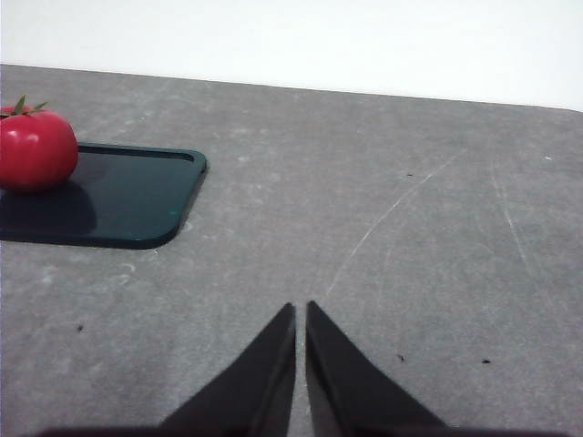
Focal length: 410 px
**Question:** I want to know how far the tray @ (128, 195) is from the surface at (125, 106). No need to be exact.
**Answer:** 253mm

**Question:** Say which is more distant from the camera: the tray @ (128, 195) or the surface at (125, 106).
**Answer:** the surface at (125, 106)

**Question:** Tell me the distance between the camera and the surface at (158, 396). No need to be exact.
**Answer:** 220mm

**Question:** Does the surface at (352, 60) fall at a range of less than 2000mm from the camera? Yes or no?
**Answer:** yes

